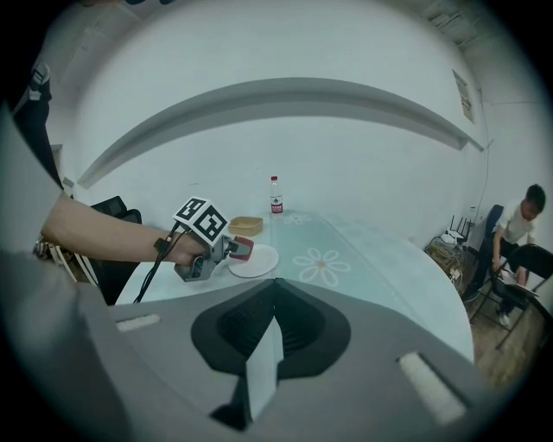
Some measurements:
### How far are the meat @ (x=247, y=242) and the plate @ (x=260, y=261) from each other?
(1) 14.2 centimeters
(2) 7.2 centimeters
2

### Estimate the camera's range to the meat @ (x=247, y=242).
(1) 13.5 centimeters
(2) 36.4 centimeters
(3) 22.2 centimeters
2

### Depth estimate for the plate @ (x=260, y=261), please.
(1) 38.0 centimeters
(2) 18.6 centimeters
1

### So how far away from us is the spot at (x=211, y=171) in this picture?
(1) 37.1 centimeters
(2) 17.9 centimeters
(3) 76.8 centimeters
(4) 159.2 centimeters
3

